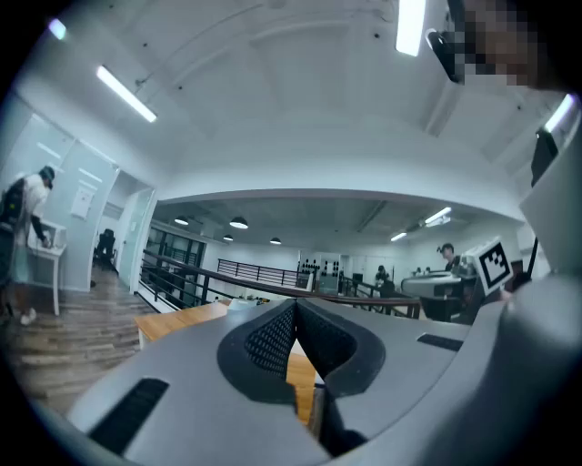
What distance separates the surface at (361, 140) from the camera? 1.6 m, roughly.
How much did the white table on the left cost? I can't tell from the photo.
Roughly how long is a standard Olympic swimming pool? An Olympic swimming pool is 50 metres long.
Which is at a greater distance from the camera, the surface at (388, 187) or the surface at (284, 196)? the surface at (284, 196)
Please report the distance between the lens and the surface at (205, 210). The surface at (205, 210) sits about 5.6 m away.
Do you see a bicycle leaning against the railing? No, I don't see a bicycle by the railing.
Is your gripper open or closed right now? My gripper looks closed or almost closed, with its tips close together.
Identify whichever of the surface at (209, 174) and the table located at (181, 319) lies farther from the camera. My answer is the surface at (209, 174).
